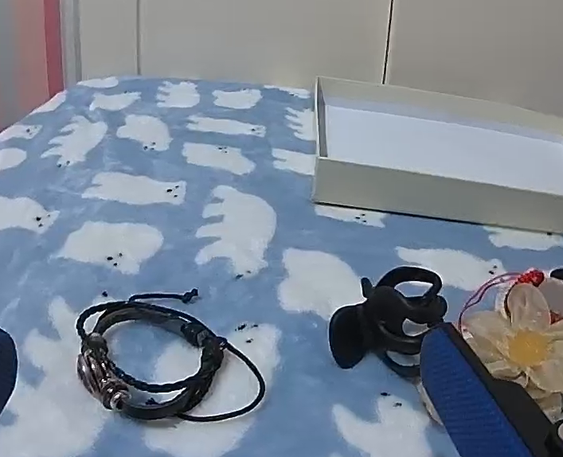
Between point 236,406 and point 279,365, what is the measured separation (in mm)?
31

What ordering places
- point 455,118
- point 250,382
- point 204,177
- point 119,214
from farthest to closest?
point 455,118 > point 204,177 > point 119,214 > point 250,382

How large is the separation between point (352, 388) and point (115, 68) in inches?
20.92

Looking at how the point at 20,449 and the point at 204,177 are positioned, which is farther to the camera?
the point at 204,177

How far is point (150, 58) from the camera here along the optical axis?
58.3 centimetres

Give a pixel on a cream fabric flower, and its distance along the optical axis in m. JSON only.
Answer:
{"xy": [535, 347], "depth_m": 0.191}

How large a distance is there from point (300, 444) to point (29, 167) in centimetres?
29.5

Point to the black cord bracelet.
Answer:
[157,371]

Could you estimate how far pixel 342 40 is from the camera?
574 mm

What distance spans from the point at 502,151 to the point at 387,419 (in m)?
0.384

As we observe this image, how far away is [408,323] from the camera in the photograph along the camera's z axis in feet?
0.679

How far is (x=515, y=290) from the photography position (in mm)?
221

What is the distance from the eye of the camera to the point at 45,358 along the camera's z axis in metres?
0.193

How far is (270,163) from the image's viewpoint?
39.8 centimetres

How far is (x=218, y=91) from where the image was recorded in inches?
21.45

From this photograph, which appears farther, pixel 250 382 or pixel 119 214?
pixel 119 214

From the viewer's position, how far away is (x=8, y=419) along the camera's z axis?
0.532 feet

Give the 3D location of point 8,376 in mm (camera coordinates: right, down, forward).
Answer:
(-61, 35, 97)

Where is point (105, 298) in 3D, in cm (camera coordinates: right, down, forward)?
(-8.8, 3.6, 23.5)
